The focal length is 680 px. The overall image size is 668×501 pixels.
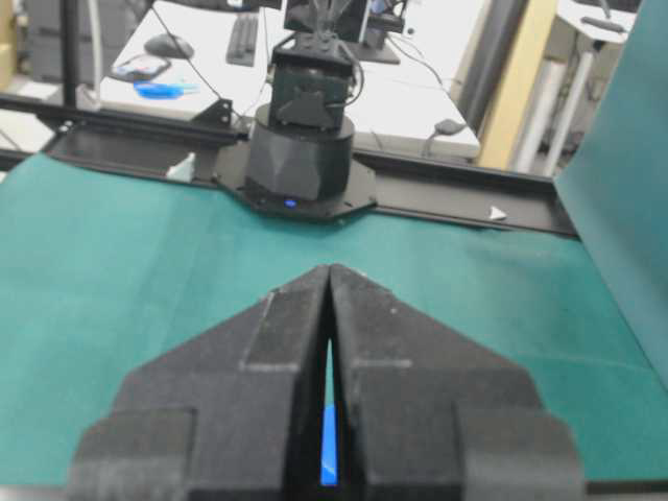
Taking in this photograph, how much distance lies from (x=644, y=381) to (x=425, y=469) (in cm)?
62.5

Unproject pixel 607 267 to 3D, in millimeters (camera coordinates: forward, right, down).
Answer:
(753, 309, 8)

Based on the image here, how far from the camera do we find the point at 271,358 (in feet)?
0.314

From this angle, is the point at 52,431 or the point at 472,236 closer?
the point at 52,431

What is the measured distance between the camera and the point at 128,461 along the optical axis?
0.077 meters

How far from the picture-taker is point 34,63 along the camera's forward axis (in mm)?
2771

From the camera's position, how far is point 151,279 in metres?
0.633

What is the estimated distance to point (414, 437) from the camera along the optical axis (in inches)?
3.08

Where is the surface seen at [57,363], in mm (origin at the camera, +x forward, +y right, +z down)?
(516, -207, 79)

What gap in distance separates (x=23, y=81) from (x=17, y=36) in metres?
0.180

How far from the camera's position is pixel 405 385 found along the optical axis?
8.6cm

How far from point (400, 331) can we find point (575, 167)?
814 millimetres

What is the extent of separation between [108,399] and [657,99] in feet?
1.886

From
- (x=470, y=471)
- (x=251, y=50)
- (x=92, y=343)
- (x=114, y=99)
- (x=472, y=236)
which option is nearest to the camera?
(x=470, y=471)

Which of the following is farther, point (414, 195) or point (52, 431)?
point (414, 195)

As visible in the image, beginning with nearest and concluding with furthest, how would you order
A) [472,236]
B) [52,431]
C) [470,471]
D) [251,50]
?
[470,471]
[52,431]
[472,236]
[251,50]

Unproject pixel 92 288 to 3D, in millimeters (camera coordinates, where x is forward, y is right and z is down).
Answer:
(603, -211, 25)

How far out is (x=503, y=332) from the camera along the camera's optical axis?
0.659 metres

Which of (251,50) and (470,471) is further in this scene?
(251,50)

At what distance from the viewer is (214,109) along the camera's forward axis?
94.6 cm

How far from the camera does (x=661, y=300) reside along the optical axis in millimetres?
652

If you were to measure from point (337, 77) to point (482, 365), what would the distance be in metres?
0.648

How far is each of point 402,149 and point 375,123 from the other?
0.218 ft
